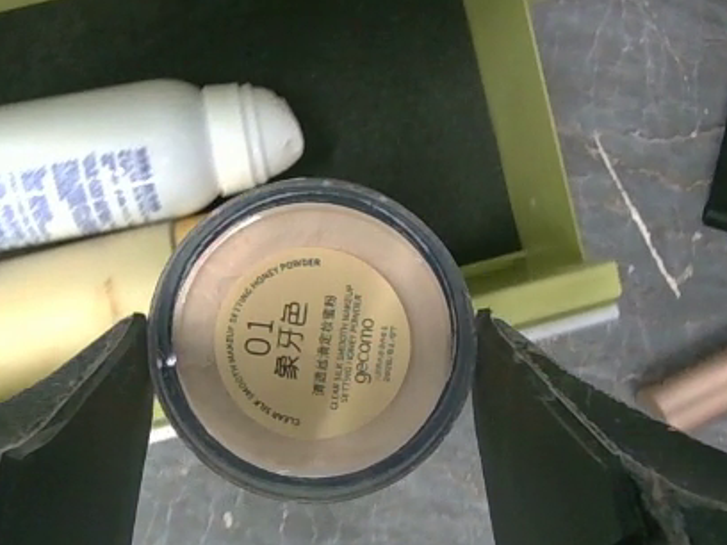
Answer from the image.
- Compute the depth of point x=204, y=24 in camera coordinates. A rough figure will do. Reply in plain English.
- Measured from the camera, point x=204, y=24 is 263 mm away.
- How far is point x=40, y=309 from where the picture was taken? A rough figure will do. Reply in plain English.
- In this image, the depth of point x=40, y=309 is roughly 221 mm.
- I need to know which is nearer the camera, point x=298, y=228 or point x=407, y=4. Reply in plain English.
- From the camera's viewpoint, the closer of point x=298, y=228 and point x=407, y=4 is point x=298, y=228.
- quick q: point x=246, y=366 farther from cam than point x=473, y=540?
- No
